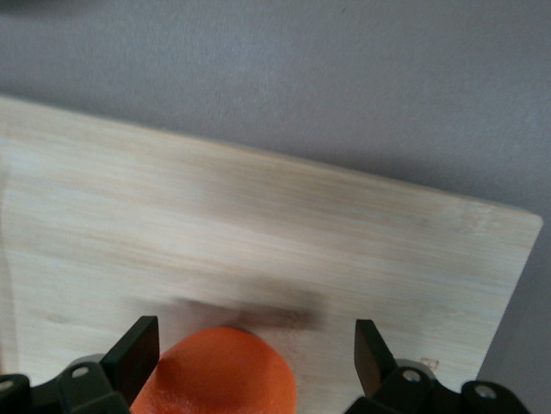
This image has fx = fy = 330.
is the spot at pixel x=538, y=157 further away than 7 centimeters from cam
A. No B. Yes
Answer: B.
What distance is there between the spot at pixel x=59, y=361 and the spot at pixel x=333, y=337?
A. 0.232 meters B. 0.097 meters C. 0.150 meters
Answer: C.
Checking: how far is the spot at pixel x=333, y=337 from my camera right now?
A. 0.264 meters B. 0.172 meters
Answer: B.
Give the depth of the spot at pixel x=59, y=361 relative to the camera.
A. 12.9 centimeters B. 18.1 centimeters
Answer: B.
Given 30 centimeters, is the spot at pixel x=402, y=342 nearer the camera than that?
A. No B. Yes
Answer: B.
